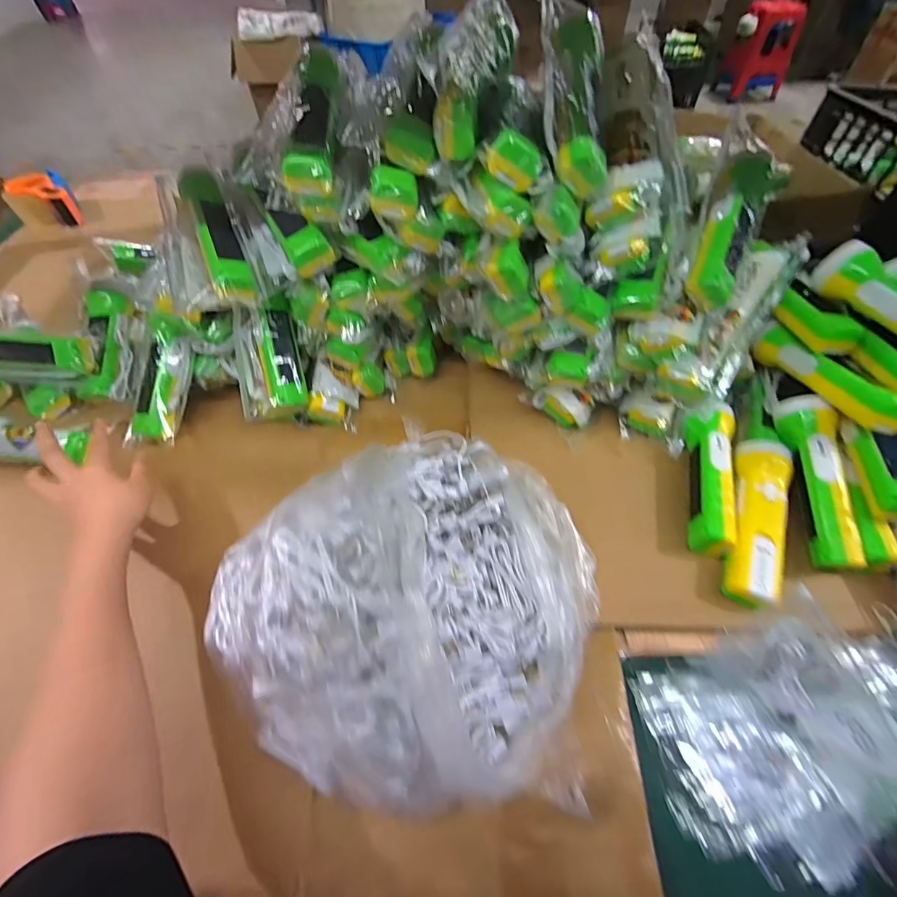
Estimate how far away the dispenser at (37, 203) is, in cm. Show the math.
Opposite edges: (4, 198), (75, 198)
Physical size ≈ 14.4 cm
Size in pixels = 75 − 4 = 71 px
Focal length ≈ 430 px
Distance from the camera = focal length × physical size ÷ size in pixels = 430 × 14.4 ÷ 71 = 87.2 cm
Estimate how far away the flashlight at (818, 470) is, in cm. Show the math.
Opposite edges: (800, 396), (836, 570)
Physical size ≈ 17.6 cm
Size in pixels = √((836 − 800)² + (570 − 396)²) = 178 px
Distance from the camera = focal length × physical size ÷ size in pixels = 430 × 17.6 ÷ 178 = 42.5 cm
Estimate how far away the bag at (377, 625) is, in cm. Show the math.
Opposite edges: (205, 622), (596, 622)
Physical size ≈ 34.6 cm
Size in pixels = 596 − 205 = 391 px
Distance from the camera = focal length × physical size ÷ size in pixels = 430 × 34.6 ÷ 391 = 38.1 cm
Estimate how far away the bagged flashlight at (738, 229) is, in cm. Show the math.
Opposite edges: (763, 152), (693, 305)
Physical size ≈ 16.9 cm
Size in pixels = √((763 − 693)² + (305 − 152)²) = 168 px
Distance from the camera = focal length × physical size ÷ size in pixels = 430 × 16.9 ÷ 168 = 43.3 cm
